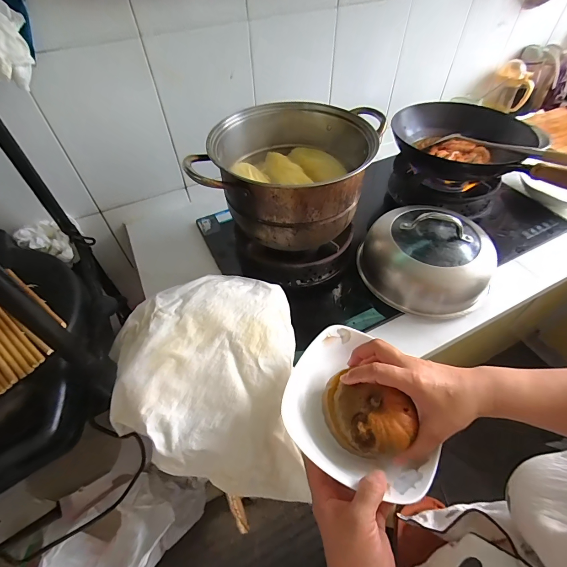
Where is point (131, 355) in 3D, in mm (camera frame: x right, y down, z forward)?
(-201, 95, 419)

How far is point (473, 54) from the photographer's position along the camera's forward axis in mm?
963

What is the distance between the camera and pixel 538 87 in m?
1.01

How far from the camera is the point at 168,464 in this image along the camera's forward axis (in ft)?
1.24

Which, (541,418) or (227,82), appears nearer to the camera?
(541,418)

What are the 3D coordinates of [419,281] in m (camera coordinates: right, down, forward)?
(0.238, -0.003, 0.552)

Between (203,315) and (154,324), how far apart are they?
68mm

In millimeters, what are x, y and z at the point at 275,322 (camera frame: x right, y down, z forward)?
(-12, 57, 460)

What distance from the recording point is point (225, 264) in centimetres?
67.0

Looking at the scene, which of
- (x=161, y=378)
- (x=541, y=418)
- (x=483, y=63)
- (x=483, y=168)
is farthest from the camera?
(x=483, y=63)

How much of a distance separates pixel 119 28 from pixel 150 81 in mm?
89

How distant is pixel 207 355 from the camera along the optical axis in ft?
1.40

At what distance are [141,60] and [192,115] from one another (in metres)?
0.13

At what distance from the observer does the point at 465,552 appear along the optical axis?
266mm

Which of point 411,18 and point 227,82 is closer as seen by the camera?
point 227,82

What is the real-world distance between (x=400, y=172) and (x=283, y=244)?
451mm

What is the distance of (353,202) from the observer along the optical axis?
521 mm

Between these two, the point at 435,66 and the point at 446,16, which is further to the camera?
the point at 435,66

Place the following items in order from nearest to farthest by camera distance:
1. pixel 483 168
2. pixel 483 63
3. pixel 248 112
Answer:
pixel 248 112, pixel 483 168, pixel 483 63

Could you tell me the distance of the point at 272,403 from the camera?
1.325 ft

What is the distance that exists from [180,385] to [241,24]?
2.082 feet

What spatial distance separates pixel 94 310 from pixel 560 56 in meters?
1.43

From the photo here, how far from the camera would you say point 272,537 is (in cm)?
101.1
